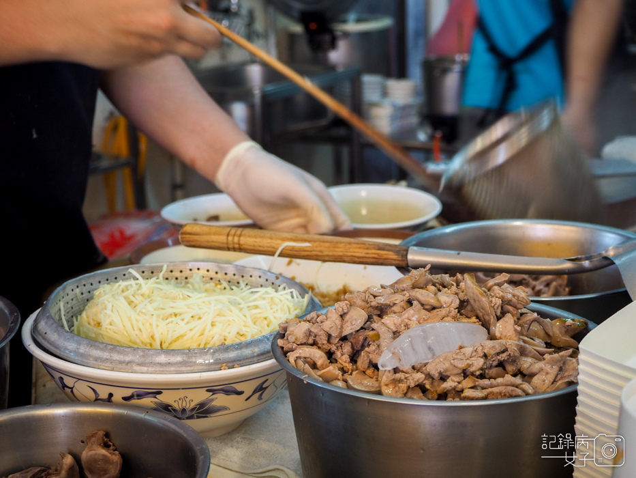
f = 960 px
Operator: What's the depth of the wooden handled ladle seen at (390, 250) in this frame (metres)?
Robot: 0.745 m.
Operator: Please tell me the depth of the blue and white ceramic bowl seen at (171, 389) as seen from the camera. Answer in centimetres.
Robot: 67.9 cm, roughly.
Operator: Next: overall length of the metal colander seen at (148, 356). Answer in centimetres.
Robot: About 21.0 cm, I think.
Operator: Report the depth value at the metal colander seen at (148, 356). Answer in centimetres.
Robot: Maybe 67.7 cm.
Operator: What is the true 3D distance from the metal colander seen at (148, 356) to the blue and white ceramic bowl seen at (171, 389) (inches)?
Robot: It comes to 1.1 in.
